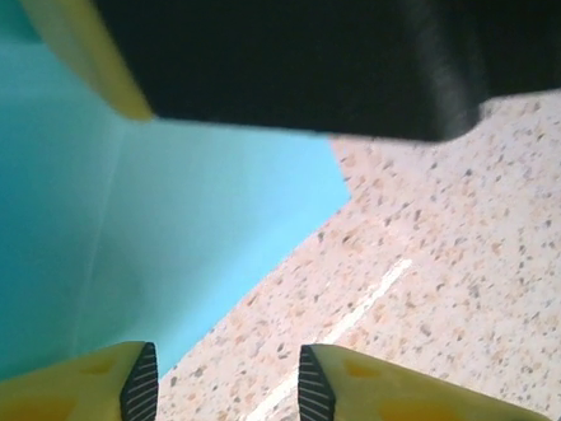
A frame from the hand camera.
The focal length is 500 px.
For a straight-on approach to the creased sheet at (x=5, y=197), what lateral and vertical repositioning does the gripper need first? Answer in a sentence.
=> That's 1.6 inches to the left and 1.2 inches up.
fingertips to the creased sheet at (x=5, y=197), forward component along the gripper's pointing direction only? Tell me briefly.
=> 0.4 inches from the fingertips.
